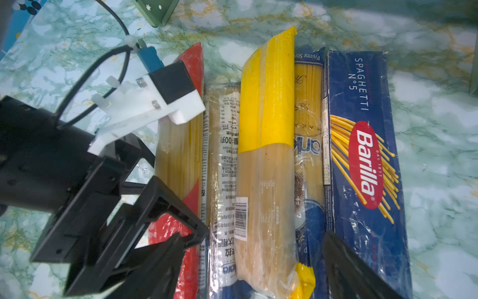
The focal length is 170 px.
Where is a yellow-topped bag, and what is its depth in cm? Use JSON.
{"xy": [264, 233], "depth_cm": 14.3}
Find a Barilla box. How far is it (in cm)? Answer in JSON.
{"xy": [362, 180], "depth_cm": 16.2}
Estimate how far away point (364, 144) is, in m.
0.172
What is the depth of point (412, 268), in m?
0.174
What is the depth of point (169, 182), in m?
0.186
